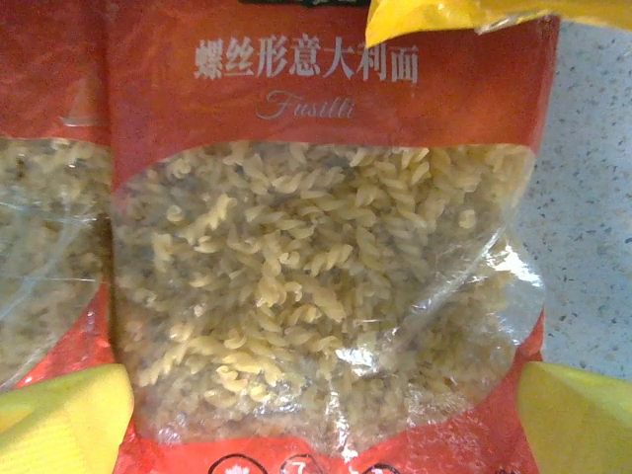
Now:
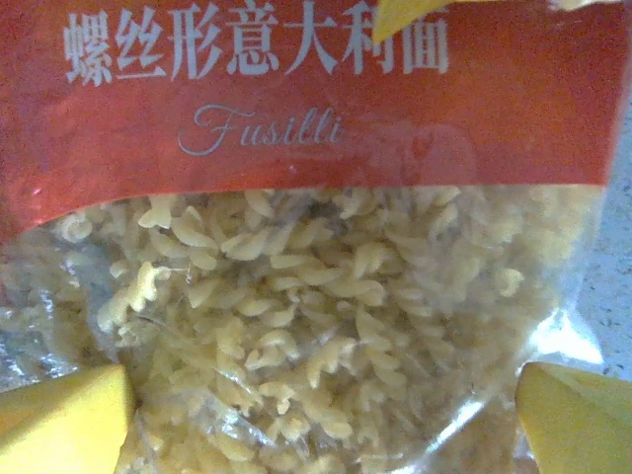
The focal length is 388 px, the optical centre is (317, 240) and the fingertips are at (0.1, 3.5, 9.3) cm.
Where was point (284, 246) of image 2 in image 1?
[312, 184]
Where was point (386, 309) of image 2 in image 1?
[379, 233]
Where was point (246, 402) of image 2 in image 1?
[276, 294]
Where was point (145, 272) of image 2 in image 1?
[222, 200]
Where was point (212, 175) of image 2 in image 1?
[274, 131]
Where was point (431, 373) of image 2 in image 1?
[409, 280]
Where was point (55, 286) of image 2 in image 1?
[162, 211]
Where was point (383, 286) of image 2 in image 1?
[376, 215]
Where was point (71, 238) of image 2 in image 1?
[178, 174]
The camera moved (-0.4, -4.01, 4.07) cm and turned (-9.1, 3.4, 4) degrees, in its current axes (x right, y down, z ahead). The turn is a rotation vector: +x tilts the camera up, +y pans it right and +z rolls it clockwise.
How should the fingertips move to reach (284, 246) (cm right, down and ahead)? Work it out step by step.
Match in image 1: (312, 184)
Lens distortion: small
With the camera's turn undone = (312, 184) rotated by (9.1, -3.4, -4) degrees = (282, 120)
Shift in y = 120 − 246 = -126 px
Pixels from centre = 120 − 240 = -120 px
Depth = (focal length × move down − pixels from centre × move ahead) / shift = (388 × (-4.01) − (-120) × 4.07) / (-126) = (-1555.88 − (-488.4)) / (-126) = -1067.48 / (-126) = 8.5 cm
Right of the camera = (x − centre x) × depth / focal length = (284 − 317) × 8.5 / 388 = -0.7 cm
Down from the camera = (y − centre y) × depth / focal length = (246 − 240) × 8.5 / 388 = 0.1 cm
Offset = (right, down, depth) − fingertips = (-0.7, 0.1, 8.5) − (0.1, 3.5, 9.3) = (-0.8, -3.4, -0.8) cm
Between the fingers? no
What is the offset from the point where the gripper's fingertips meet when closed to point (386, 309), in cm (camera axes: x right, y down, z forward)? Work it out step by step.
Match in image 1: (379, 233)
Lens distortion: small
With the camera's turn undone = (379, 233) rotated by (9.1, -3.4, -4) degrees = (354, 167)
Shift in y = 167 − 309 = -142 px
Pixels from centre = 167 − 240 = -73 px
Depth = (focal length × move down − pixels from centre × move ahead) / shift = (388 × (-4.01) − (-73) × 4.07) / (-142) = (-1555.88 − (-297.11)) / (-142) = -1258.77 / (-142) = 8.9 cm
Right of the camera = (x − centre x) × depth / focal length = (386 − 317) × 8.9 / 388 = 1.6 cm
Down from the camera = (y − centre y) × depth / focal length = (309 − 240) × 8.9 / 388 = 1.6 cm
Offset = (right, down, depth) − fingertips = (1.6, 1.6, 8.9) − (0.1, 3.5, 9.3) = (1.5, -1.9, -0.4) cm
Between the fingers? no
